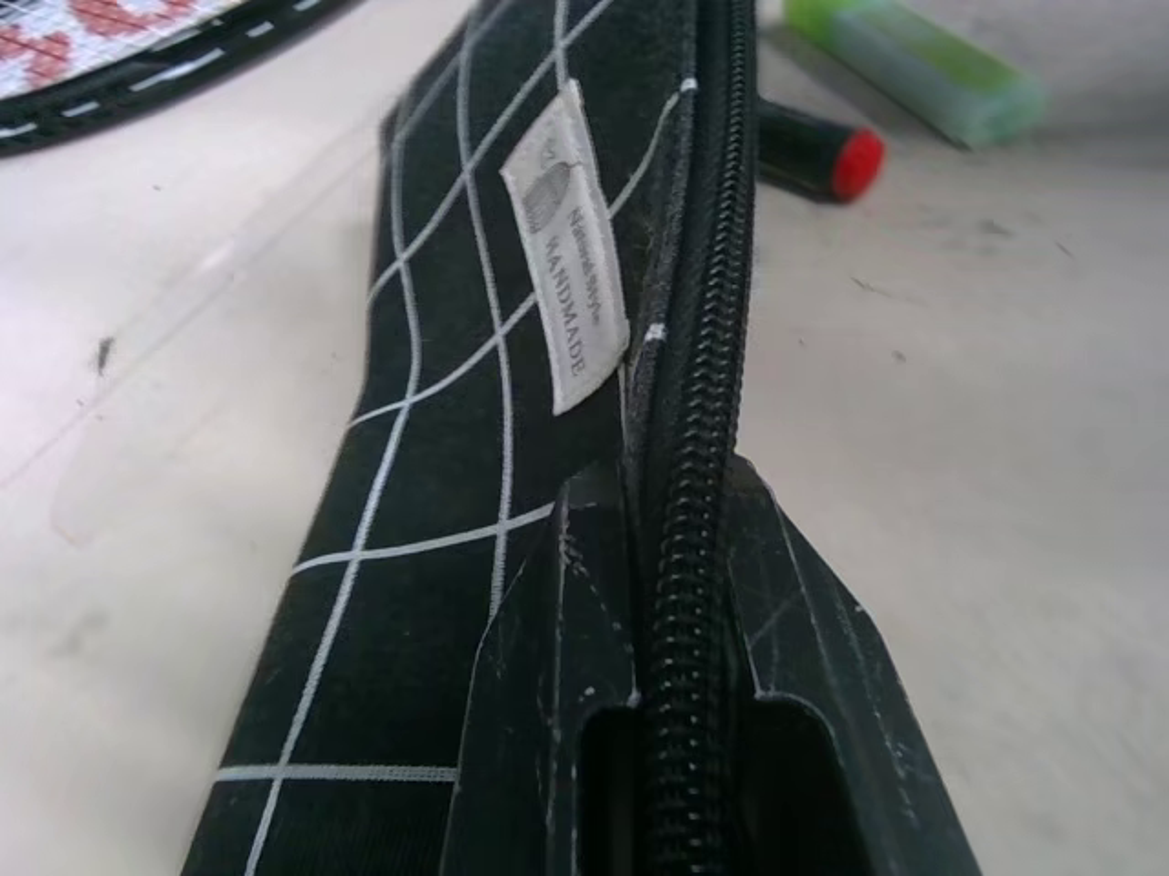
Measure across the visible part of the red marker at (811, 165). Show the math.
Actual size ~ 2.0 cm
Endpoints: (803, 194), (825, 119)
Apparent size = sqrt((825 - 803)**2 + (194 - 119)**2) = 78 px
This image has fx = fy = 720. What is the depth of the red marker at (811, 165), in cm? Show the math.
Distance = focal length * actual size / apparent size = 720 * 2.0 / 78 = 18.5 cm
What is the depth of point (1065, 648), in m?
0.109
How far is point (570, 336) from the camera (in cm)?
11.7
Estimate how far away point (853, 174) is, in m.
0.189
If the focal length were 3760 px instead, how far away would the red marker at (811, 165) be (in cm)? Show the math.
Distance = focal length * actual size / apparent size = 3760 * 2.0 / 78 = 96.4 cm
